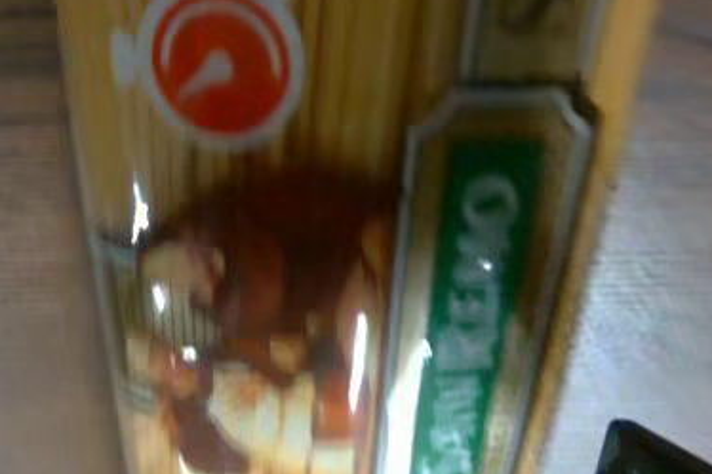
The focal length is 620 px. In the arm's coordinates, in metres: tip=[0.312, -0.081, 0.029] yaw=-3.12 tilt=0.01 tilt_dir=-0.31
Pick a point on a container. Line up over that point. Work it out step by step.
Container: pixel (353, 44)
Going straight down, the gripper lands at: (294, 428)
Offset right in the picture: about 0.006 m
Offset up in the picture: about 0.060 m
Picture right, in the arm's axes = (cos(yaw), sin(yaw)) = (cos(-3.12), sin(-3.12)) = (-1.000, -0.022)
Picture up, in the arm's axes = (-sin(yaw), cos(yaw)) = (0.022, -1.000)
Move = offset right * picture right + offset up * picture up = 0.006 * (-1.000, -0.022) + 0.060 * (0.022, -1.000) = (-0.005, -0.060) m
New position = tip + move = (0.312, -0.081) + (-0.005, -0.060) = (0.307, -0.141) m
Distance to move = sqrt((-0.005)^2 + (-0.060)^2) = 0.060 m
Lined up before moving (within 0.02 m)? 0.060 >= 0.02, so no
